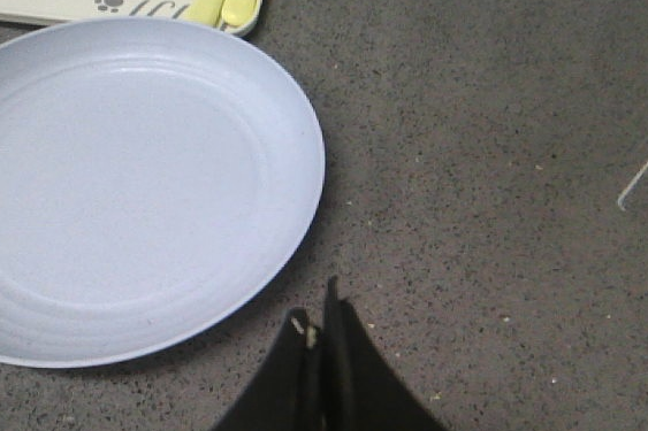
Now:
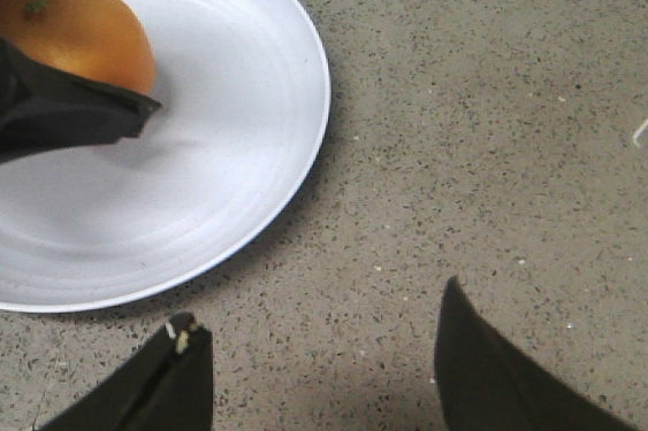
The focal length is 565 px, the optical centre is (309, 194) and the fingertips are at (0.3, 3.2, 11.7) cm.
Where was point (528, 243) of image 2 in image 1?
[512, 301]
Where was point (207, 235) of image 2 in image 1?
[209, 294]
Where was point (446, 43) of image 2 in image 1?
[430, 117]
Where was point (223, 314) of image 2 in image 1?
[224, 370]
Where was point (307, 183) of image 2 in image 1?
[304, 245]
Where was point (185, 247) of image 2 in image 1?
[189, 306]
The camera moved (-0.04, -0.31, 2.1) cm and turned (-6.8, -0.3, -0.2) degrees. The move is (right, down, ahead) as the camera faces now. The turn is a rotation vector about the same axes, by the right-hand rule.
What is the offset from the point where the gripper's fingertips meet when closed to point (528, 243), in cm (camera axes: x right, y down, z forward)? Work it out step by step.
Same point in image 1: (512, 301)
Lens distortion: small
Corrected for the turn = (512, 301) rotated by (6.8, 0.3, 0.2) degrees = (512, 234)
Parallax in x = 512 - 528 = -16 px
Pixels from centre = 512 - 309 = 203 px
Depth = (focal length * move right - pixels from centre * move ahead) / parallax = (565 * (-0.04) - 203 * 2.1) / (-16) = (-22.6 - 426.3) / (-16) = -448.9 / (-16) = 28.1 cm
Right of the camera = (x - centre x) * depth / focal length = (528 - 309) * 28.1 / 565 = 10.9 cm
Down from the camera = (y - centre y) * depth / focal length = (243 - 194) * 28.1 / 565 = 2.4 cm
Offset = (right, down, depth) - fingertips = (10.9, 2.4, 28.1) - (0.3, 3.2, 11.7) = (10.6, -0.8, 16.4) cm
Between the fingers? no
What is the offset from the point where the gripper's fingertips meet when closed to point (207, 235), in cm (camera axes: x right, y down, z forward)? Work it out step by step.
Same point in image 1: (209, 294)
Lens distortion: small
Corrected for the turn = (209, 294) rotated by (6.8, 0.3, 0.2) degrees = (213, 226)
Parallax in y = 226 - 235 = -9 px, too small to triangulate
Depth by eye ≈ 26.0 cm
Right of the camera = (x - centre x) * depth / focal length = (207 - 309) * 26.0 / 565 = -4.7 cm
Down from the camera = (y - centre y) * depth / focal length = (235 - 194) * 26.0 / 565 = 1.9 cm
Offset = (right, down, depth) - fingertips = (-4.7, 1.9, 26.0) - (0.3, 3.2, 11.7) = (-5.0, -1.3, 14.3) cm
Between the fingers? no
